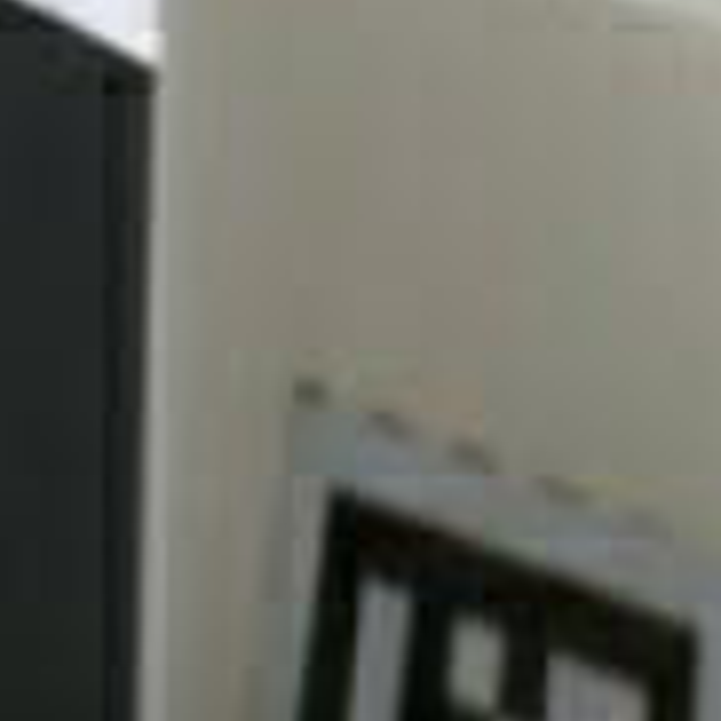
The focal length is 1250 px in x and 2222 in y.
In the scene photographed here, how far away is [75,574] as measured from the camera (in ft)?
0.954

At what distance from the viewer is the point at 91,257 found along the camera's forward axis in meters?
0.224

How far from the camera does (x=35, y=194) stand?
0.716ft

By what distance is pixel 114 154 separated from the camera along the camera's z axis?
20.7 cm

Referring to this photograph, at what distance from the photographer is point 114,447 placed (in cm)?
25.5

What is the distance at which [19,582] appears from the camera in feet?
0.984

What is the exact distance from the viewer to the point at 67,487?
10.59 inches
